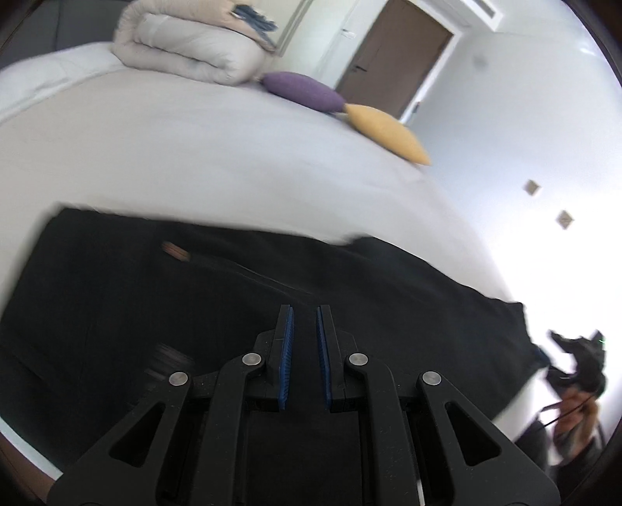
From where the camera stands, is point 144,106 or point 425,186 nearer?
point 144,106

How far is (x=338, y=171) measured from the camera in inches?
22.12

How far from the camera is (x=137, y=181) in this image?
0.840 ft

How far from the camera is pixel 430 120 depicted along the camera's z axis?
2.425 metres

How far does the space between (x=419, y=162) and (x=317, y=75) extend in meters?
2.438

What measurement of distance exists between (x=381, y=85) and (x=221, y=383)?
3656mm

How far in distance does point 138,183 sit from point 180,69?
2.612 feet

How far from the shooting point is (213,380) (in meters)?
0.070

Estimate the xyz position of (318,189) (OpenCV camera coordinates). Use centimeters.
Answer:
(2.6, -12.1, 44.7)

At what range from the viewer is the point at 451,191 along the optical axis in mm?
1980

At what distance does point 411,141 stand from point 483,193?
117.3 cm

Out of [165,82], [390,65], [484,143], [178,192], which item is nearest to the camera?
[178,192]

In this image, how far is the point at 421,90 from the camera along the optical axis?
2.611 meters

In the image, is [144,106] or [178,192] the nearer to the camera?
[178,192]

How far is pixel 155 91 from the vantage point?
49.5 centimetres

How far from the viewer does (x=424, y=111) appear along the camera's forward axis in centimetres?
255.2

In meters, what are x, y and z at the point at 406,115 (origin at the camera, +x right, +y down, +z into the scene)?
(1.514, -2.058, 2.937)

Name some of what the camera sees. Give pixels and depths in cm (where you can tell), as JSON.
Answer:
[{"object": "folded cream duvet", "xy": [186, 46]}, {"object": "yellow cushion", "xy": [388, 132], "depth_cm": 96.5}, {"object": "purple cushion", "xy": [303, 91], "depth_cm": 92.8}, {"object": "brown door", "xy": [393, 58], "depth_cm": 227.9}, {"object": "white bed", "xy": [175, 155], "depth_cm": 33.0}]
